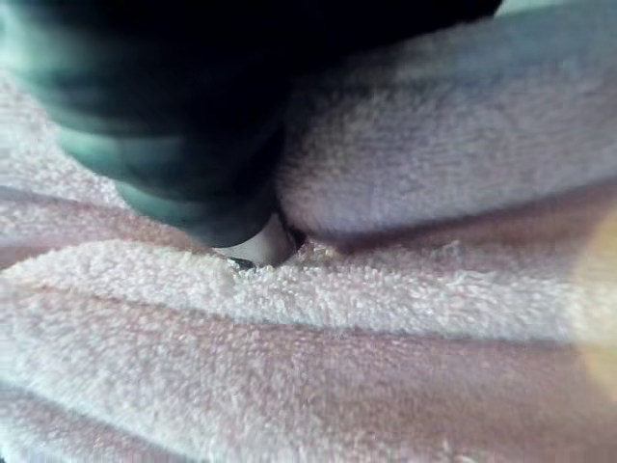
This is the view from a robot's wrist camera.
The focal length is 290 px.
Given the spot at pixel x=230, y=173 and the spot at pixel x=603, y=369, return the one closer to the camera.
1: the spot at pixel x=603, y=369 2: the spot at pixel x=230, y=173
Answer: 2
Given the spot at pixel x=558, y=267 and the spot at pixel x=340, y=80, return the one closer to the camera.
1: the spot at pixel x=340, y=80 2: the spot at pixel x=558, y=267
Answer: 1
distance from the spot at pixel x=489, y=149 to the spot at pixel x=558, y=267?
1: 3.9 inches 2: 1.9 inches
Answer: 2
